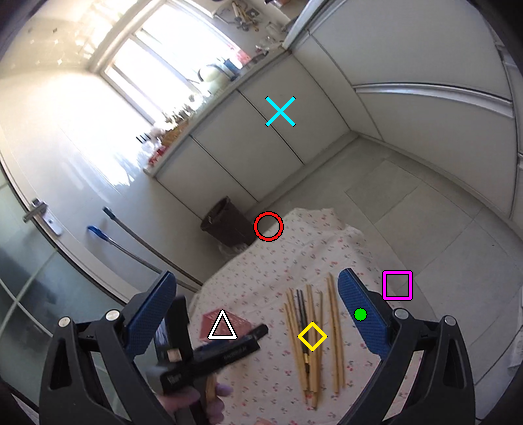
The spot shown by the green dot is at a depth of 3 inches.
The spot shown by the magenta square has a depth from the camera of 19 inches.
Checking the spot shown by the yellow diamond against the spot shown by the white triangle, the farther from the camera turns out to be the spot shown by the white triangle.
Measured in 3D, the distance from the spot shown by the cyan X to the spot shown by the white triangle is 44 inches.
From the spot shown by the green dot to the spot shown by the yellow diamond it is 12 inches.
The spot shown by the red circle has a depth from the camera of 50 inches.
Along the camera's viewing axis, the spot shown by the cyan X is 43 inches out.
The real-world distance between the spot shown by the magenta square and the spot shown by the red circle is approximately 35 inches.
